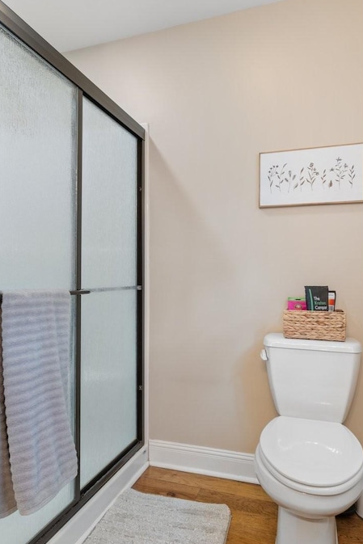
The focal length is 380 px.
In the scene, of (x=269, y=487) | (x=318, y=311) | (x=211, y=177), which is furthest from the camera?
(x=211, y=177)

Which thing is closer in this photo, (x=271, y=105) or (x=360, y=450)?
(x=360, y=450)

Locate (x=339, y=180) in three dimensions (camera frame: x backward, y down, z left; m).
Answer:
(-1.82, -0.45, -0.77)

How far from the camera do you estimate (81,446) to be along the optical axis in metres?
1.61

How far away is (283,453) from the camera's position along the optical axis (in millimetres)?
1347

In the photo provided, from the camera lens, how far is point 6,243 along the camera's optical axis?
1.23 metres

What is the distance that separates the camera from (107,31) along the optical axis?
2.19 meters

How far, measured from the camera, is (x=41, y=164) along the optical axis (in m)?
1.38

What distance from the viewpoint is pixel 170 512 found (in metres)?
1.73

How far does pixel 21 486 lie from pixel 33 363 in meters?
0.34

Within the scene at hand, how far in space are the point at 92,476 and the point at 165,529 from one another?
1.25 feet

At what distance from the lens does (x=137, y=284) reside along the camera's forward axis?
2.14 meters

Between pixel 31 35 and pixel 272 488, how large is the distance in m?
1.70

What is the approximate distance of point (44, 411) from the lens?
1.25m

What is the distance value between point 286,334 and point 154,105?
147cm

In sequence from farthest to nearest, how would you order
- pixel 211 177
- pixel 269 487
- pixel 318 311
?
pixel 211 177
pixel 318 311
pixel 269 487

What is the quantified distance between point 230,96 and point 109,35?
84 cm

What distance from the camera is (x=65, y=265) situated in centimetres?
150

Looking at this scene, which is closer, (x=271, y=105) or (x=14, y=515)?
(x=14, y=515)

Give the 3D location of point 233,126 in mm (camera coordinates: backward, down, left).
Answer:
(-2030, -789, -282)

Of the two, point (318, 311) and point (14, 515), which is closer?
point (14, 515)

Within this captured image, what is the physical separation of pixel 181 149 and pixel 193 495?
1.81 meters

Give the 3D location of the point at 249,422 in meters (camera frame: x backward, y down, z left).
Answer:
(-2.01, 0.79, -0.36)
